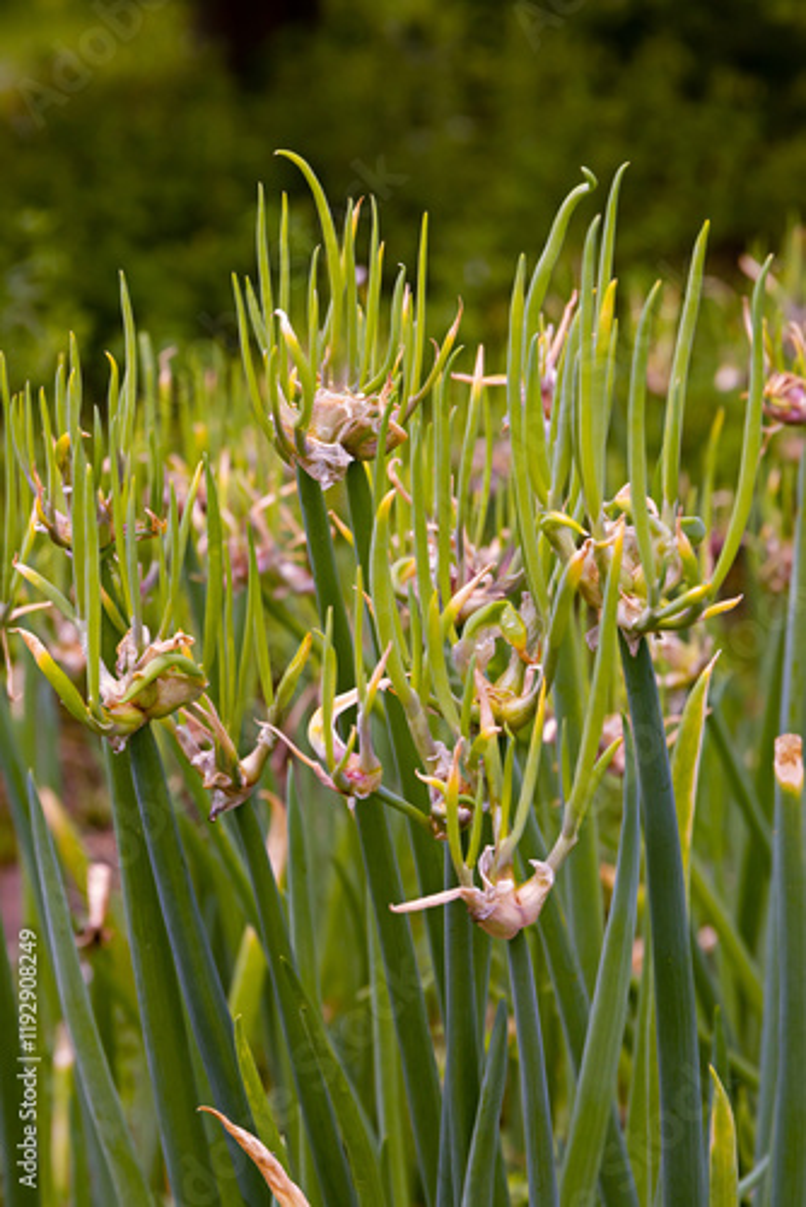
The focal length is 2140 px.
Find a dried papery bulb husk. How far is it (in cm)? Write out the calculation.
Pixel: (495, 899)
Endpoints: (389, 906), (551, 889)
Apparent span = √((551 - 389)² + (906 - 889)²) = 163 px
Real span ≈ 5.2 cm
Depth = focal length · real span / apparent span = 2140 · 5.2 / 163 = 68.3 cm
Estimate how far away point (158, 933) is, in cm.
80.6
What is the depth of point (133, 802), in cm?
79.6
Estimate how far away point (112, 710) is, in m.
0.728
